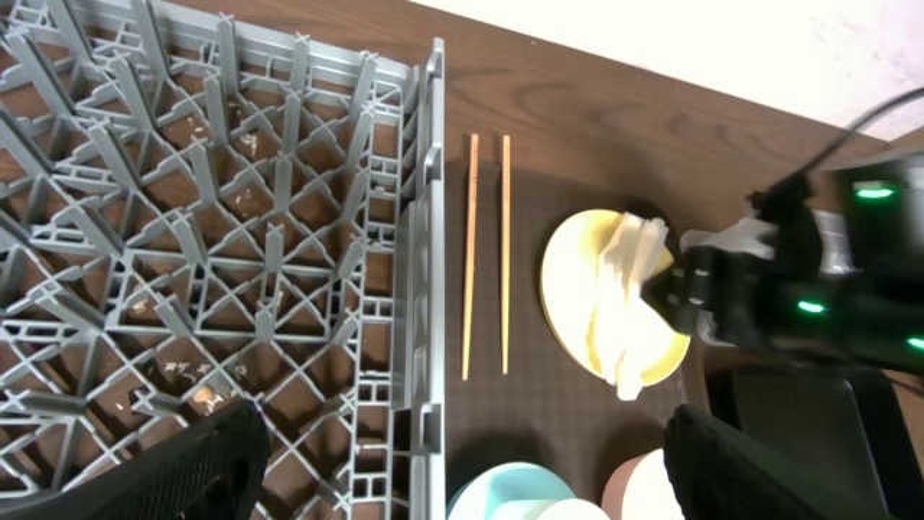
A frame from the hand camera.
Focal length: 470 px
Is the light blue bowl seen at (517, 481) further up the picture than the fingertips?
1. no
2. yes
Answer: 1. no
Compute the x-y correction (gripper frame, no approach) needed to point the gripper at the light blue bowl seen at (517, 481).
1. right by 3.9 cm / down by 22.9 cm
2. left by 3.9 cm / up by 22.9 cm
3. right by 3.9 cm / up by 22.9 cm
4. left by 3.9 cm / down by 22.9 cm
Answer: 1. right by 3.9 cm / down by 22.9 cm
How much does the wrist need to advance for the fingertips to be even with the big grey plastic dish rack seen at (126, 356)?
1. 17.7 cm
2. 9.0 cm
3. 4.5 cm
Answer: 1. 17.7 cm
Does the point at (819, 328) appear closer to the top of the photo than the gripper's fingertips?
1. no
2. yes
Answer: 2. yes
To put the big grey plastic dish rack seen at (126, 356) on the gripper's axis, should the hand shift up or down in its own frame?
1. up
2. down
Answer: 2. down
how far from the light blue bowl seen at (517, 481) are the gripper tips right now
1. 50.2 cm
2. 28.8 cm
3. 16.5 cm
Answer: 2. 28.8 cm
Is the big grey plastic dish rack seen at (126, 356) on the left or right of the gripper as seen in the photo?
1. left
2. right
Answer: 1. left
